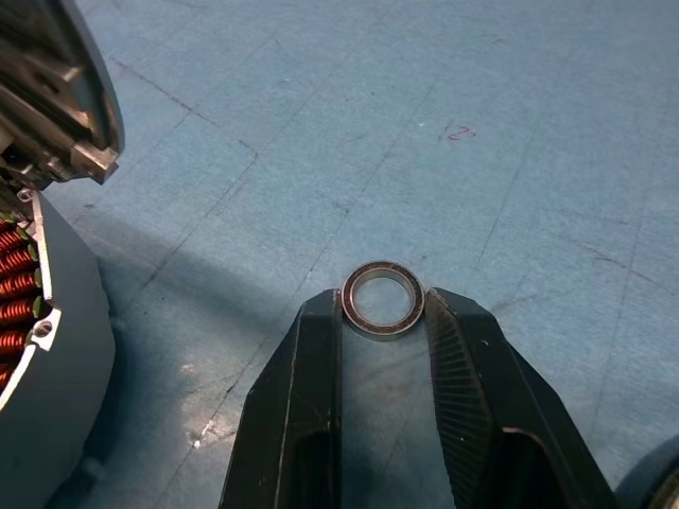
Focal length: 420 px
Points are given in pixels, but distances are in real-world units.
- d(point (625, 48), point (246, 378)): 20 centimeters
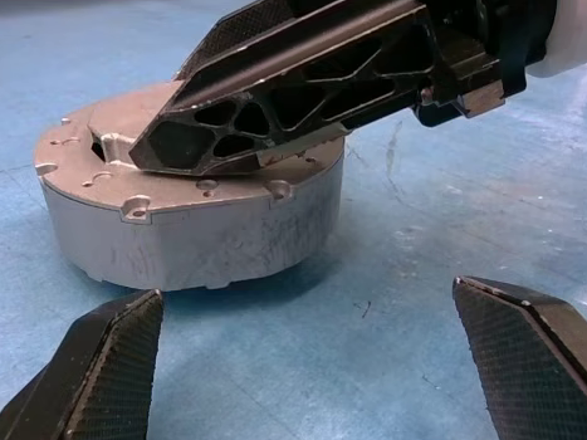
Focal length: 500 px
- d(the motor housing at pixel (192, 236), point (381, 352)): 5 centimeters
